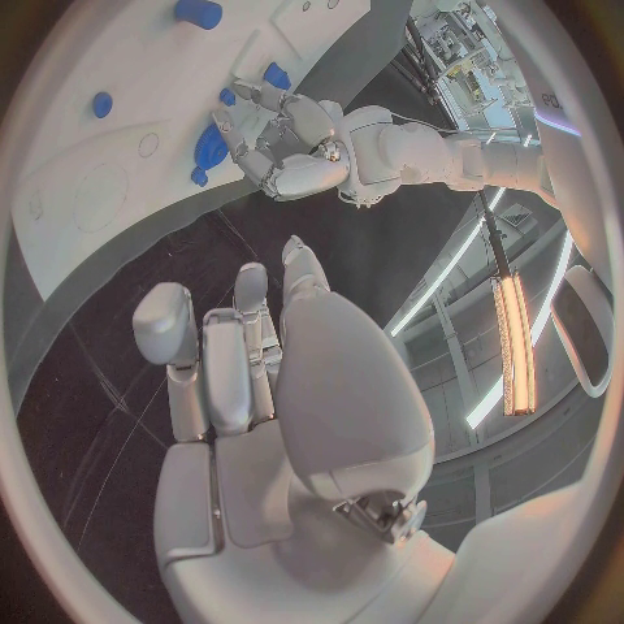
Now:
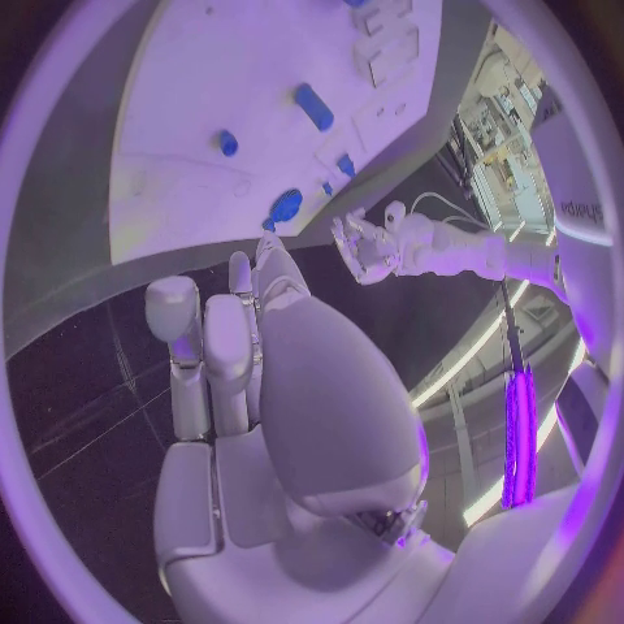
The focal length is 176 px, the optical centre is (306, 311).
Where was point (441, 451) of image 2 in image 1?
[435, 361]
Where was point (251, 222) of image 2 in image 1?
[176, 179]
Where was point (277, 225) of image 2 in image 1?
[209, 173]
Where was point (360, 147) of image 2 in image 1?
[290, 52]
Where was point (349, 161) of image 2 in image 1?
[280, 71]
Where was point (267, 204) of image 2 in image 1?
[188, 152]
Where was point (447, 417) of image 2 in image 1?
[436, 329]
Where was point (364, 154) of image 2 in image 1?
[298, 60]
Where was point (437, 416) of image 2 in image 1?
[426, 329]
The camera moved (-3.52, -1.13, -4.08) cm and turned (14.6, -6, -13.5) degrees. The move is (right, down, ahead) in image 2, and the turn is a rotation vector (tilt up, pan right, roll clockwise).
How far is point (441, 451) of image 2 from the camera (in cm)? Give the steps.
In image 1: (435, 361)
Lens distortion: too large to triangulate
Depth by eye ≈ 172.5 cm
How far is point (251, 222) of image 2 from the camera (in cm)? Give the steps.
In image 1: (176, 179)
Lens distortion: too large to triangulate
Depth by eye ≈ 27.0 cm
